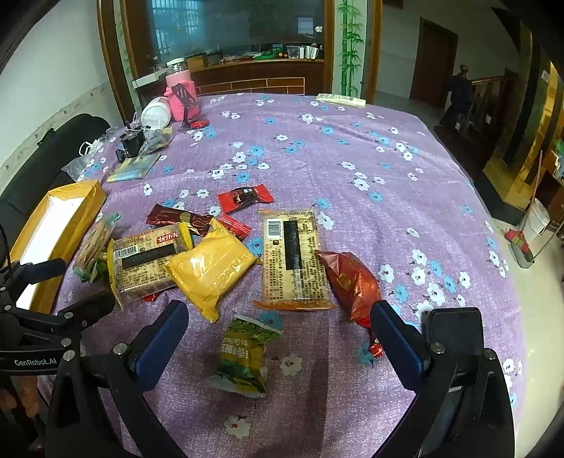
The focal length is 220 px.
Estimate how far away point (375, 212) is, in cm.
25.8
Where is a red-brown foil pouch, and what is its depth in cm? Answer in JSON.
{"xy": [353, 282], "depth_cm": 17.1}
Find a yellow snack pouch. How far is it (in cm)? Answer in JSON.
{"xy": [212, 268], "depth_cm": 17.9}
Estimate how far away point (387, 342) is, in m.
0.082
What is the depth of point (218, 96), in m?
0.586
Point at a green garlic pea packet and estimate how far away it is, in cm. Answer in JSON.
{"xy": [245, 356], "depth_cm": 13.8}
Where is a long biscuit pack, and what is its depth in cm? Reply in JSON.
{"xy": [294, 257], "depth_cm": 20.1}
